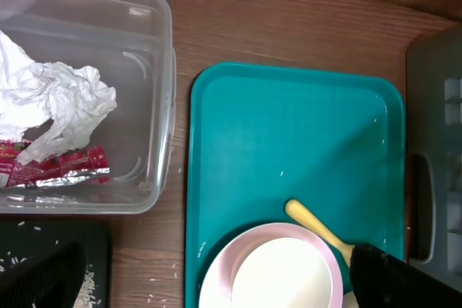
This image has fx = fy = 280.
Would nudging the camera leftward bring the crumpled white napkin near 25,81 closer to the middle of the view?
yes
To move the crumpled white napkin near 25,81 toward the frame edge it is already nearest, should the wrist yaw right or left?
right
An arm moving in from the image's right side grabs the first object it reaches horizontally. Which is it, the yellow plastic spoon near 316,228 or the red crinkled snack wrapper near 25,167?
the yellow plastic spoon
If a tag for the gripper must sit beside it facing away from the red crinkled snack wrapper near 25,167, should it go on the gripper's right or left side?
right
